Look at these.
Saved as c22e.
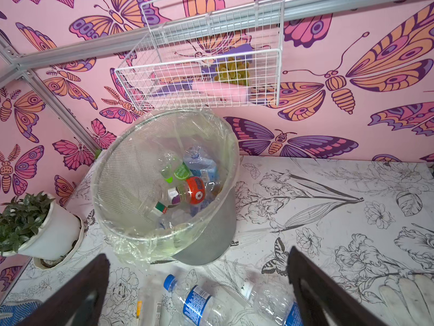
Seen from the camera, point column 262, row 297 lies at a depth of 16.5 in.
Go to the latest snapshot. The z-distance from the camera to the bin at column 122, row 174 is 14.6 in.
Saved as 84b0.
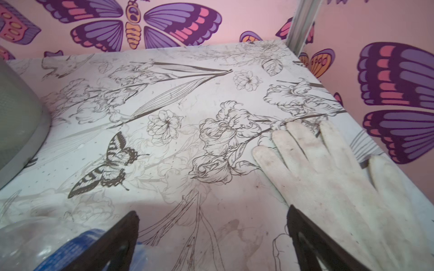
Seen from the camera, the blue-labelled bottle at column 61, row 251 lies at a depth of 3.9 in.
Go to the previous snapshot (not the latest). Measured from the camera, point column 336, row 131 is 21.0 in away.
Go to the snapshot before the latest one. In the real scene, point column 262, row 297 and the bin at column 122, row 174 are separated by 15.5 in, point to point.
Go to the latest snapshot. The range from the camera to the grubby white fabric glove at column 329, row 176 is 7.2 in.
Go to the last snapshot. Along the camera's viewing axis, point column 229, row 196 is 6.8 in out.
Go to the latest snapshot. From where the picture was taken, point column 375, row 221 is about 6.1 in away.
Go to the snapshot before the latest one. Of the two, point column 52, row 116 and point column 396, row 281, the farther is point column 52, row 116.
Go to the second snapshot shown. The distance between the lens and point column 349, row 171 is 7.4 in.
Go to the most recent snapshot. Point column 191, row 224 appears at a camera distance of 6.2 in.
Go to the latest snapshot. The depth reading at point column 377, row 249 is 5.5 in.
